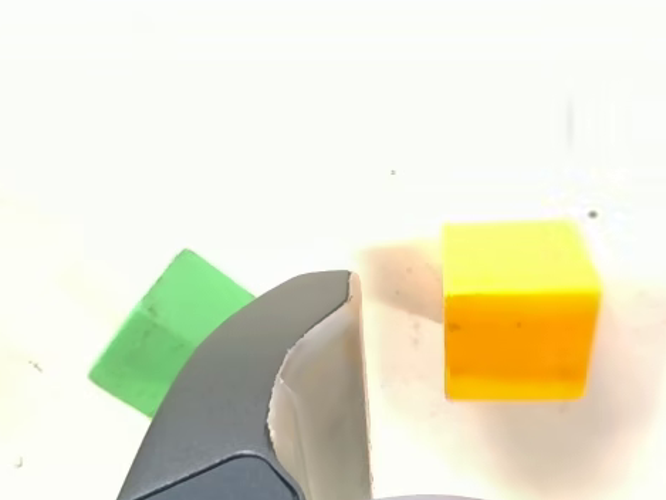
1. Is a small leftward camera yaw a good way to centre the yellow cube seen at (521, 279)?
No.
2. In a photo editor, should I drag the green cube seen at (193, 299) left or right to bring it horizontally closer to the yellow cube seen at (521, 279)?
Right.
